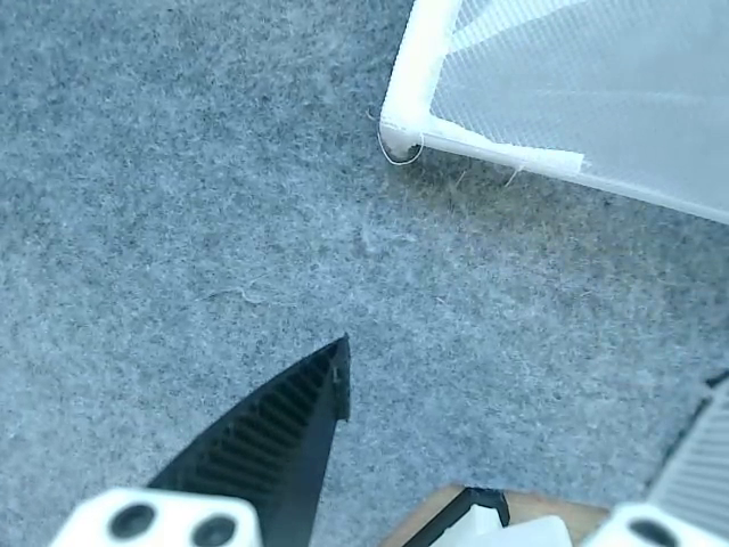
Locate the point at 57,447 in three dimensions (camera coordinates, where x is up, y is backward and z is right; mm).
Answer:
(-79, -233, -138)

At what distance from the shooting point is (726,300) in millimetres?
177

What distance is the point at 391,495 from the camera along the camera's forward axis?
213 mm

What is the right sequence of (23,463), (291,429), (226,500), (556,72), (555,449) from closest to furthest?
(226,500), (291,429), (556,72), (555,449), (23,463)

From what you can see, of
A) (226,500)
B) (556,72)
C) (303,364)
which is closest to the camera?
(226,500)

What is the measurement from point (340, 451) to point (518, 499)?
73mm

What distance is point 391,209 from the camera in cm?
18.8

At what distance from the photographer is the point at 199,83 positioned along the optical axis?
0.618ft

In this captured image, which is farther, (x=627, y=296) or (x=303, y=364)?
(x=627, y=296)

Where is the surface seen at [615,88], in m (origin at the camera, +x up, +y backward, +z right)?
(0.060, -0.169, 0.083)

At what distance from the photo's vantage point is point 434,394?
0.201m

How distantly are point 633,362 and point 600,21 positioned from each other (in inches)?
4.62

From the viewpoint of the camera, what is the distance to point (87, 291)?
8.41 inches

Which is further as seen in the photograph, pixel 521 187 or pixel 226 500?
pixel 521 187

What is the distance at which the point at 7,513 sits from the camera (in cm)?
24.6

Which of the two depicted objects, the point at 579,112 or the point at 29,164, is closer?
the point at 579,112

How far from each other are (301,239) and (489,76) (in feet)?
0.287

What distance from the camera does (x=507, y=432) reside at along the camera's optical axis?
0.200 meters

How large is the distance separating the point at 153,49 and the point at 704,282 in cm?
21.1

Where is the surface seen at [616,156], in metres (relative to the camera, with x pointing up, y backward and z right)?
(0.039, -0.173, 0.085)

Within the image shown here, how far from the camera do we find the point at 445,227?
0.186 metres

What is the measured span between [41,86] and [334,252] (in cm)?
12.9

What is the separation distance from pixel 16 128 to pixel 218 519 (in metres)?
0.195
